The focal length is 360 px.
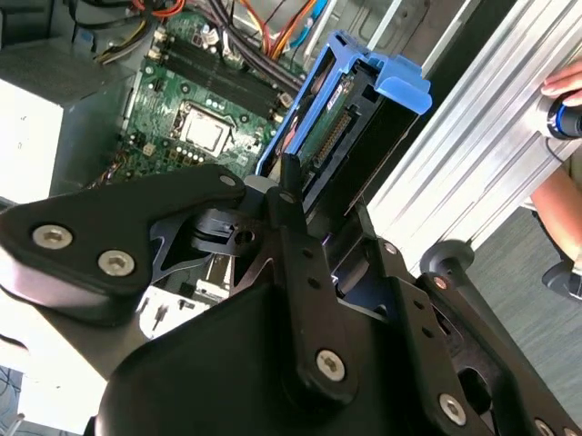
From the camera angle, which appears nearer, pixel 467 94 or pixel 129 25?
pixel 129 25

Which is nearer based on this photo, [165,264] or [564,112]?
[165,264]

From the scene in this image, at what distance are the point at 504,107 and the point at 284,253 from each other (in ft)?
1.486

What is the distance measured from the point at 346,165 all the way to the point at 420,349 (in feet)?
0.239

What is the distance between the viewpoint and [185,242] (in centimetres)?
10.5

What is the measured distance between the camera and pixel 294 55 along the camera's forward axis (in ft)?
1.137

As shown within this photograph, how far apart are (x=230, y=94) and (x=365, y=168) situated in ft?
1.041

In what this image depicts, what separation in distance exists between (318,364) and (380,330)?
3.0 cm

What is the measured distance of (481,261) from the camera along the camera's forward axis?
159.4 cm

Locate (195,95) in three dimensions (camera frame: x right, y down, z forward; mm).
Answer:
(-110, -140, 417)

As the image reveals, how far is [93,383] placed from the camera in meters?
0.061

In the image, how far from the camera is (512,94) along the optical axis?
1.384 feet

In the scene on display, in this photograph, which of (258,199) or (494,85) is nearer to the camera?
(258,199)

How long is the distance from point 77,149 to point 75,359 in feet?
1.134

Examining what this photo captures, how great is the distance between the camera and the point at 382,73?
117 mm

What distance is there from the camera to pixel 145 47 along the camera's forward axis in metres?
0.400

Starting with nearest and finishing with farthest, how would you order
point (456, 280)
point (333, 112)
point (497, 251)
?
point (333, 112)
point (456, 280)
point (497, 251)

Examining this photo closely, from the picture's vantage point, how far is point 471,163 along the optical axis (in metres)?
0.469

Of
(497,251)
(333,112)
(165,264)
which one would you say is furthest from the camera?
(497,251)

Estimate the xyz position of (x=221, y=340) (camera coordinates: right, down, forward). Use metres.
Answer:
(-0.013, 0.024, 0.068)

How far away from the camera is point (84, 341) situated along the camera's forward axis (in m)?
0.063

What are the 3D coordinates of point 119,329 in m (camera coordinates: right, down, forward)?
(-0.033, 0.022, 0.068)

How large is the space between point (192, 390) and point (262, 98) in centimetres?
39.0
